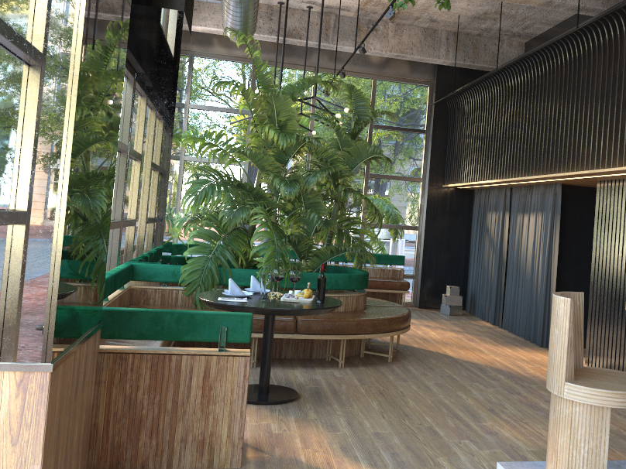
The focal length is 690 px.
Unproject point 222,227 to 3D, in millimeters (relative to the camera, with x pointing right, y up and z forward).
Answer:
(-880, 71, 7027)

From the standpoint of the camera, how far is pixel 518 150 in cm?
818

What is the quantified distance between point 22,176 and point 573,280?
7024mm

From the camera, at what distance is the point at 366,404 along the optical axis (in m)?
5.36

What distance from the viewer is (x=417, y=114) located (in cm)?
1136

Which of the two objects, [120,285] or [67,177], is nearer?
[67,177]

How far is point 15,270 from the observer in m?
2.83

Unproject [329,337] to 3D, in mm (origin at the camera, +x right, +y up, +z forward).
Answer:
(163, -950, 6440)

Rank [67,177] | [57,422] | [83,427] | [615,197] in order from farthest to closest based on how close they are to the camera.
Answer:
1. [615,197]
2. [83,427]
3. [57,422]
4. [67,177]

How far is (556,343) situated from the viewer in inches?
130

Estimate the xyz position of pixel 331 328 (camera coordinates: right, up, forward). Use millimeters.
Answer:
(184, -865, 6436)

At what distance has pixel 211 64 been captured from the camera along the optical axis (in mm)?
10968

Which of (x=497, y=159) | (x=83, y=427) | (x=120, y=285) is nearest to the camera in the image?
(x=83, y=427)

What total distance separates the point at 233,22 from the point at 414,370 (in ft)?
14.2

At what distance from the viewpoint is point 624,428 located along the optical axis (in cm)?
497

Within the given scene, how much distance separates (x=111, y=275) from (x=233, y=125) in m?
5.83

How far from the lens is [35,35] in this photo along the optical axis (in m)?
2.80

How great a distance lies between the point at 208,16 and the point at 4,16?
25.1ft

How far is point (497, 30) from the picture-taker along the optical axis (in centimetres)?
1012

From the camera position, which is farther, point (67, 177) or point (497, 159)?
point (497, 159)

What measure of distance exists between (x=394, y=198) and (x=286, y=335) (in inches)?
215

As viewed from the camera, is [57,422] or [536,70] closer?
[57,422]

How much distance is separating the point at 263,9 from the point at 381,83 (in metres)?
2.31
